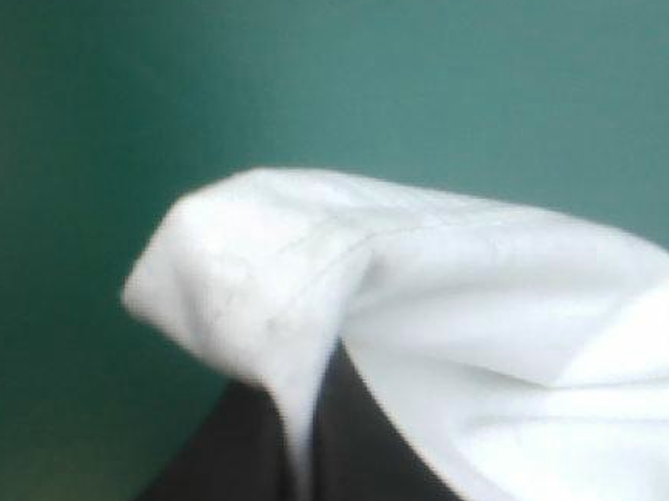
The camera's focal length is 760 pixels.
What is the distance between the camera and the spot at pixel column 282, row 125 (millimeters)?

approx. 280 millimeters

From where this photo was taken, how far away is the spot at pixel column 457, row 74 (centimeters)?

approx. 28 centimeters

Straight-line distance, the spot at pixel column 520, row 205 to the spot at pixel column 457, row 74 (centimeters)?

approx. 5 centimeters

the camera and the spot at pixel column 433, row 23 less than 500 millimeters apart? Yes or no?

yes

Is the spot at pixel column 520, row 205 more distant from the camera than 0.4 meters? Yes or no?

no

